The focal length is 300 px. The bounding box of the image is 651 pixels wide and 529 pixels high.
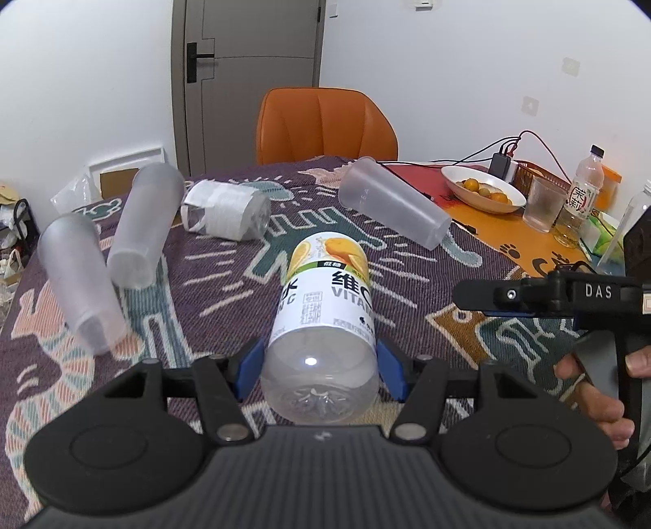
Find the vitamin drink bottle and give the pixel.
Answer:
(323,309)

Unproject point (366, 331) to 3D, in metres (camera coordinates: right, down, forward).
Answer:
(0.021, 0.029, 0.143)

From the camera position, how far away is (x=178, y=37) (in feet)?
3.533

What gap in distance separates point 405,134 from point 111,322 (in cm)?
127.6

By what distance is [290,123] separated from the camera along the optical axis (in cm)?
78.8

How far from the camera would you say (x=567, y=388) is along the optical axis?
21.7 cm

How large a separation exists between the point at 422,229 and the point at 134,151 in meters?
1.635

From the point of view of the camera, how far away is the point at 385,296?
12.28 inches

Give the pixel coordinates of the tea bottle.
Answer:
[580,199]

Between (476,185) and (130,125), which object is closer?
(476,185)

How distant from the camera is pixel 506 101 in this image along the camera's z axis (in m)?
0.719

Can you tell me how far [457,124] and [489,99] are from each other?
0.174 m

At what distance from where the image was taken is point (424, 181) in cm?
63.9

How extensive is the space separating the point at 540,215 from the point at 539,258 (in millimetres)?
141

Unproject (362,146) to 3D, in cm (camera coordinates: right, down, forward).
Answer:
(13.1, -40.7, 91.9)

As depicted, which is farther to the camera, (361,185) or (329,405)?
(361,185)

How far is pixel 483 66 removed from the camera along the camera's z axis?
2.406 ft

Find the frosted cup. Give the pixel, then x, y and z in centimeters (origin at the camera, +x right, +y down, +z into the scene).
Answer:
(392,203), at (9.5, -9.2, 39.3)

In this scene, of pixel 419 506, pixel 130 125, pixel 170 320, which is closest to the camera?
pixel 419 506

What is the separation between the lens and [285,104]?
76.8 centimetres
